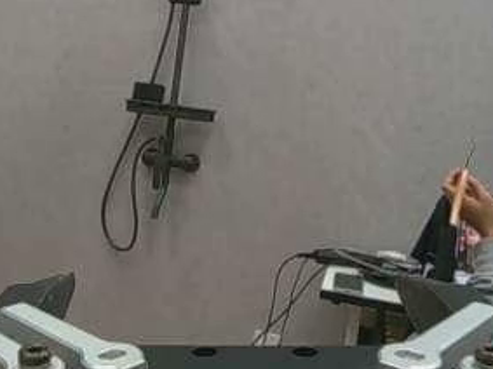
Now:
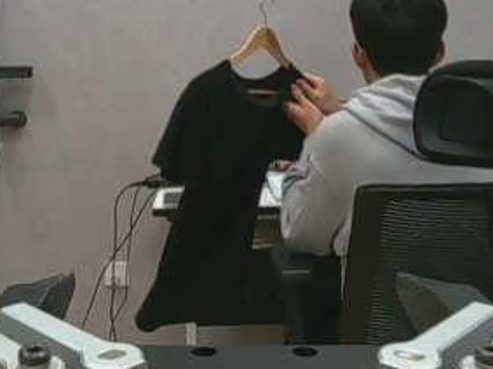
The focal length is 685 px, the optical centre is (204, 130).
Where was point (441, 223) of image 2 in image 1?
out of view
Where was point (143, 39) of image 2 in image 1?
[336, 99]
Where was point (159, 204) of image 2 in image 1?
[329, 285]
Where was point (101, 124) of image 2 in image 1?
[276, 182]
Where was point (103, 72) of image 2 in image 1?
[287, 127]
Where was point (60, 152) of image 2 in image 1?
[227, 204]
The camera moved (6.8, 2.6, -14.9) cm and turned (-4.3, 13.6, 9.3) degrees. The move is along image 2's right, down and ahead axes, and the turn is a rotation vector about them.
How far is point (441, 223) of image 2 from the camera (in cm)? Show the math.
Same point in image 1: out of view, so can't triangulate
Estimated depth ≈ 101.1 cm
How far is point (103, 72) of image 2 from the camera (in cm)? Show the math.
Same point in image 1: (287, 127)
Lens distortion: small
Corrected for the turn = (287, 127) rotated by (4.3, -13.6, -9.3) degrees = (118, 75)
Disparity in x = 118 - 103 = 15 px
Pixels from centre = 118 - 204 = -86 px
Depth = (focal length * move right - pixels from centre * move ahead) / disparity = (685 * 6.8 - (-86) * (-14.9)) / 15 = (4658 - 1281.4) / 15 = 3376.6 / 15 = 225.1 cm
